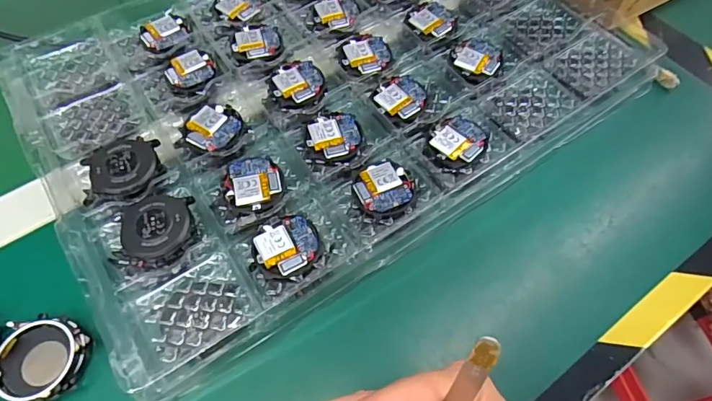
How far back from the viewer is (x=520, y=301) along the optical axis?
297 mm

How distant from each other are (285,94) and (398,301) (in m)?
0.176

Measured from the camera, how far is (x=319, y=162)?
12.88 inches

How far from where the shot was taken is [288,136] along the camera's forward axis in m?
0.335

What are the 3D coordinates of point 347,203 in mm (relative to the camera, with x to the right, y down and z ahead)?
(-6, 2, 310)

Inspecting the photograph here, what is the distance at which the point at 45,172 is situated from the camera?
1.036 feet

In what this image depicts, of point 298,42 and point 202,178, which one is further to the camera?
point 298,42

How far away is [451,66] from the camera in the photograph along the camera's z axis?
0.365m

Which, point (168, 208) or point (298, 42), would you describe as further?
point (298, 42)

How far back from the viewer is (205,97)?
35.2cm

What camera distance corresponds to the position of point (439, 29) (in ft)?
1.254

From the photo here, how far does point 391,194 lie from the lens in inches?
11.85

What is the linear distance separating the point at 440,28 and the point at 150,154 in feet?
0.827

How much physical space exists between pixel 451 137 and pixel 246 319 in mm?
185

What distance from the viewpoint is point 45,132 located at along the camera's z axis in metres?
0.336

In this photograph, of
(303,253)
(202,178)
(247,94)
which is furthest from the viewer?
(247,94)

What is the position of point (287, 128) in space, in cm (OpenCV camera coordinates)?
(-5.1, -5.3, 33.8)

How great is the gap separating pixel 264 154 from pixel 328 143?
4.7cm

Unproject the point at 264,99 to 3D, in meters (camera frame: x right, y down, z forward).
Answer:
(-0.073, -0.081, 0.361)

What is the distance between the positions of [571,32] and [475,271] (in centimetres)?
22.7

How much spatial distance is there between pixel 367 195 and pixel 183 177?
5.16 inches

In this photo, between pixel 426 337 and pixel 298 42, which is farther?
pixel 298 42

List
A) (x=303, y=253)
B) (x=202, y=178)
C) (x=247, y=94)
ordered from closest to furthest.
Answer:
(x=303, y=253) < (x=202, y=178) < (x=247, y=94)
